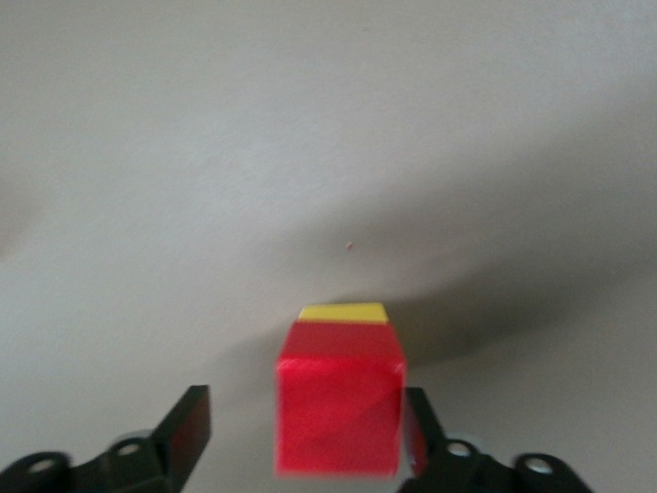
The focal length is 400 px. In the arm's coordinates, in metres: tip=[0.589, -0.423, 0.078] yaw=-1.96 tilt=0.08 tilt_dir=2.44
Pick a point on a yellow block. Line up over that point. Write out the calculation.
Yellow block: at (352, 312)
Where the gripper would land: (306, 401)
Offset right in the picture ≈ 0.021 m
Offset up in the picture ≈ 0.015 m
Picture right, in the arm's axes = (cos(yaw), sin(yaw)) = (cos(-1.96), sin(-1.96)) = (-0.379, -0.925)
Picture up, in the arm's axes = (-sin(yaw), cos(yaw)) = (0.925, -0.379)
Move = offset right * picture right + offset up * picture up = 0.021 * (-0.379, -0.925) + 0.015 * (0.925, -0.379) = (0.006, -0.025) m
Goal = tip + move = (0.589, -0.423) + (0.006, -0.025) = (0.595, -0.448) m
Distance to move = sqrt(0.006^2 + (-0.025)^2) = 0.026 m
Lined up to begin with (within 0.02 m)? 0.026 >= 0.02, so no
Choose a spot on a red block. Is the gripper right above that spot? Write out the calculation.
Red block: at (341, 372)
Where the gripper would land: (306, 401)
Offset right in the picture ≈ 0.015 m
Offset up in the picture ≈ 0.016 m
Picture right, in the arm's axes = (cos(yaw), sin(yaw)) = (cos(-1.96), sin(-1.96)) = (-0.379, -0.925)
Picture up, in the arm's axes = (-sin(yaw), cos(yaw)) = (0.925, -0.379)
Move = offset right * picture right + offset up * picture up = 0.015 * (-0.379, -0.925) + 0.016 * (0.925, -0.379) = (0.009, -0.020) m
Goal = tip + move = (0.589, -0.423) + (0.009, -0.020) = (0.598, -0.443) m
Distance to move = sqrt(0.009^2 + (-0.020)^2) = 0.022 m
Lined up (within 0.02 m)? 0.022 >= 0.02, so no
